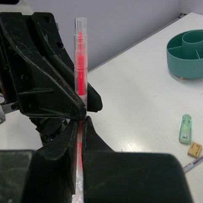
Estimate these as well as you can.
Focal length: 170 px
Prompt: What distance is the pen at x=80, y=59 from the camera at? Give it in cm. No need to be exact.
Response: About 12 cm.

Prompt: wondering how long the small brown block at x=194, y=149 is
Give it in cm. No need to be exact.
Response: About 4 cm.

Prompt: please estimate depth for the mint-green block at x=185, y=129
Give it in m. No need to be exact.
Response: About 0.43 m.

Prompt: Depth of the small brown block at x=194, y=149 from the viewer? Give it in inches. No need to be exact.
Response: About 15 in.

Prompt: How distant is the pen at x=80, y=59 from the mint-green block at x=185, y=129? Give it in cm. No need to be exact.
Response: About 42 cm.

